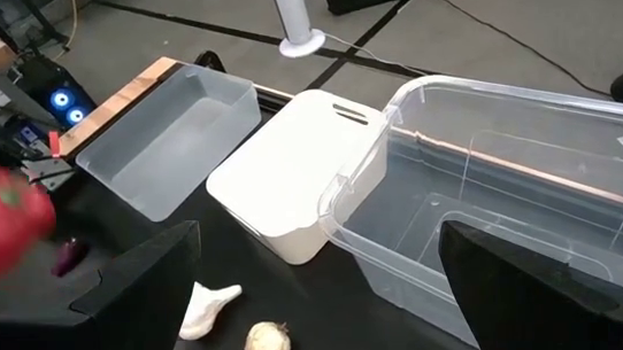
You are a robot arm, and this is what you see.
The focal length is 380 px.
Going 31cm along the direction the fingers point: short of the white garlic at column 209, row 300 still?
no

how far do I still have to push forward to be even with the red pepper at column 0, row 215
Around 16.0cm forward.

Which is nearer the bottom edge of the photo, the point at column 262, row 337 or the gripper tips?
The point at column 262, row 337 is closer to the bottom edge than the gripper tips.

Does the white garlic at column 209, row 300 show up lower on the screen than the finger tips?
Yes.

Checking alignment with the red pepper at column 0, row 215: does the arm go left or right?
Easy: left.

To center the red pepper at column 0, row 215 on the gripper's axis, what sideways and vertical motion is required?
Aligning the claw with the red pepper at column 0, row 215 in the tool frame takes 23.6cm to the left and 7.0cm down.

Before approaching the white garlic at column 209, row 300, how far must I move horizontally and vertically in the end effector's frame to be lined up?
It's 10.0cm to the left and 20.4cm down in the gripper's frame.

